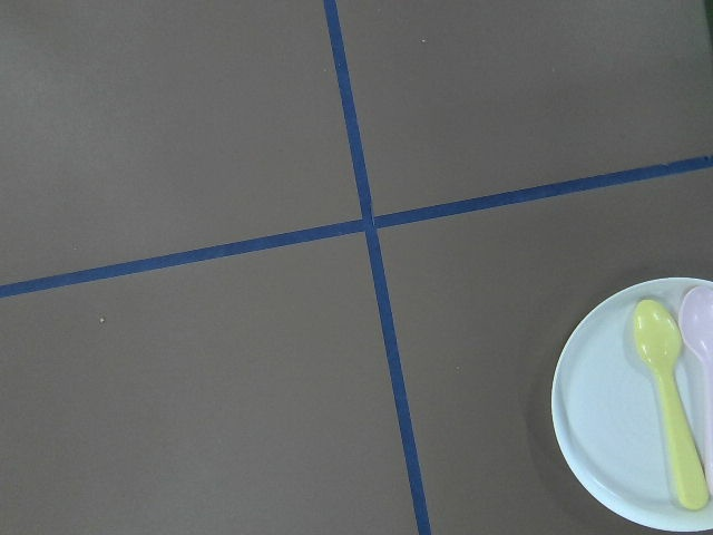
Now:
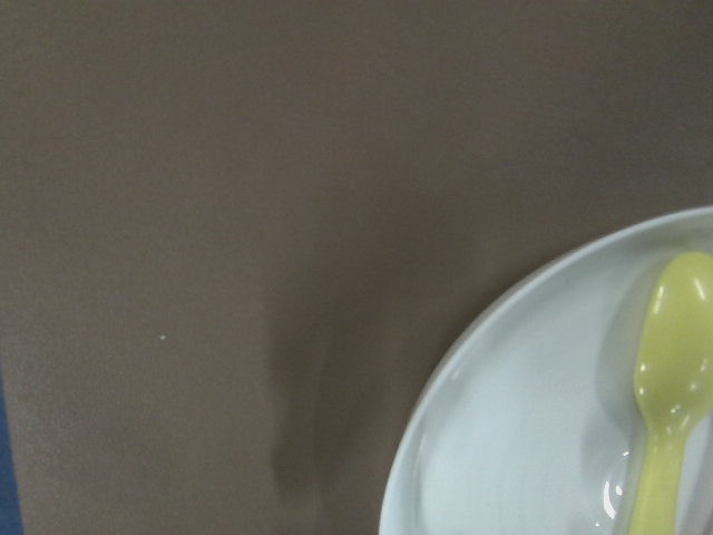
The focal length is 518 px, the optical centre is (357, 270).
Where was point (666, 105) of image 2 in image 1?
[646, 243]
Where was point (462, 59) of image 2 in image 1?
[562, 246]
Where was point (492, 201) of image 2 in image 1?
[588, 292]
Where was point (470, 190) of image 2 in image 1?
[578, 290]
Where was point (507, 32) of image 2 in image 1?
[576, 234]
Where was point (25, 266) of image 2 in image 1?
[425, 346]
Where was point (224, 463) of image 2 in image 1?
[506, 414]
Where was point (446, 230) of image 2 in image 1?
[572, 306]
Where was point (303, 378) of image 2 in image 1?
[530, 374]
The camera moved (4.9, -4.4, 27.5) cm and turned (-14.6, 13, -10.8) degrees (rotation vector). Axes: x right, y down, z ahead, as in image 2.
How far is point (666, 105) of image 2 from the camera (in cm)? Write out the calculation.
Match in image 1: (646, 243)
Lens distortion: small
Corrected for the turn = (646, 243) rotated by (14.6, -13, 10.8) degrees = (526, 157)
Parallax in x = 526 - 666 = -140 px
Pixels from centre = 526 - 357 = 169 px
Depth = (focal length × move right - pixels from centre × move ahead) / parallax = (518 × 4.9 - 169 × 27.5) / (-140) = (2538.2 - 4647.5) / (-140) = -2109.3 / (-140) = 15.1 cm
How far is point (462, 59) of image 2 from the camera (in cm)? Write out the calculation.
Match in image 1: (562, 246)
Lens distortion: small
Corrected for the turn = (562, 246) rotated by (14.6, -13, 10.8) degrees = (453, 143)
Parallax in y = 143 - 59 = 84 px
Pixels from centre = 143 - 270 = -127 px
Depth = (focal length × move down - pixels from centre × move ahead) / parallax = (518 × (-4.4) - (-127) × 27.5) / 84 = (-2279.2 - (-3492.5)) / 84 = 1213.3 / 84 = 14.4 cm
